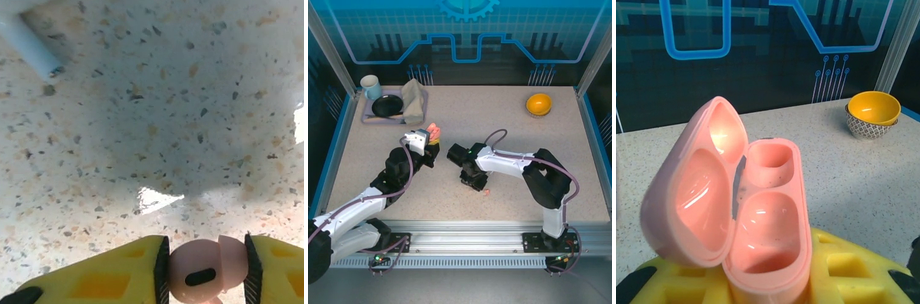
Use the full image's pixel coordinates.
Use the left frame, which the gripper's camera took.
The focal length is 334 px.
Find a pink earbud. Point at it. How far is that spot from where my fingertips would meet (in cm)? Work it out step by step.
Where the fingertips would meet: pixel (207, 253), depth ≈ 9.3 cm
Pink earbud: pixel (206, 267), depth ≈ 8.5 cm
Forward = object depth - fingertip depth = 8.5 - 9.3 = -0.8 cm
Right of the fingertips ≈ 0.0 cm
Down from the fingertips ≈ 0.1 cm
Distance = √(forward² + right² + down²) = √((-0.8)² + 0.0² + 0.1²) = 0.8 cm
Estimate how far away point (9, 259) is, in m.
0.119
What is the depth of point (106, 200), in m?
0.107
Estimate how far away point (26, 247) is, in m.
0.117
